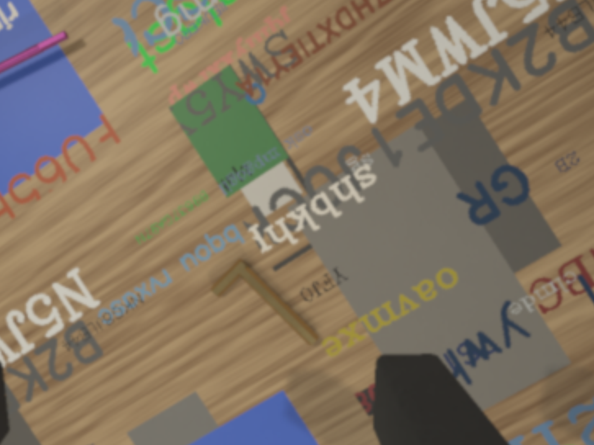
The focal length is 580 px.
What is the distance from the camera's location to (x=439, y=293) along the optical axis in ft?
0.646

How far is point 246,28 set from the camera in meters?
0.194

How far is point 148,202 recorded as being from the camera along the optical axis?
0.199 metres

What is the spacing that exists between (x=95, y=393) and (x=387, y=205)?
123mm

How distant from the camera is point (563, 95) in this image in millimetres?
191

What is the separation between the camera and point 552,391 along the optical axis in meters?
0.198

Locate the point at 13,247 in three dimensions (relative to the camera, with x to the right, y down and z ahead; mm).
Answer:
(-102, 9, 202)

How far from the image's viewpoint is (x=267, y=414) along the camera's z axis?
202 millimetres

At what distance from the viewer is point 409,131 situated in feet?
0.636

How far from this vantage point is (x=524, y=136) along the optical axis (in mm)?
193

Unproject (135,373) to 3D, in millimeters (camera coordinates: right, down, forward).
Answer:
(-58, 54, 203)
